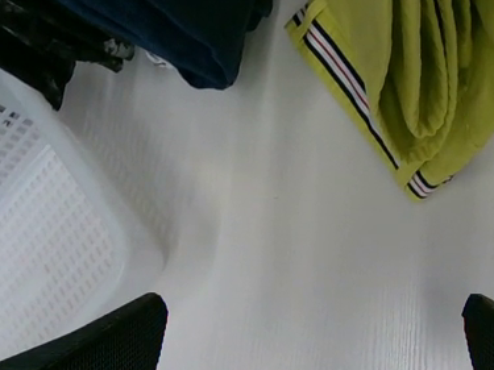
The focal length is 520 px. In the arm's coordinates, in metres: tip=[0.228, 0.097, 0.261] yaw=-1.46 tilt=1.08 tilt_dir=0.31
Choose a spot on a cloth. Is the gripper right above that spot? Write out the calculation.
Cloth: pixel (435, 24)
Where the gripper would land: (437, 309)
Error right in the image ~ 0.028 m
Error up in the image ~ 0.120 m
Image right, in the arm's axes = (cos(yaw), sin(yaw)) = (cos(-1.46), sin(-1.46)) = (0.111, -0.994)
Image up, in the arm's axes = (-sin(yaw), cos(yaw)) = (0.994, 0.111)
Move = error right * image right + error up * image up = 0.028 * (0.111, -0.994) + 0.120 * (0.994, 0.111) = (0.122, -0.015) m
Goal = tip + move = (0.228, 0.097) + (0.122, -0.015) = (0.350, 0.082) m
Distance to move = sqrt(0.122**2 + (-0.015)**2) = 0.123 m
Lined up (within 0.02 m)? 0.123 >= 0.02, so no
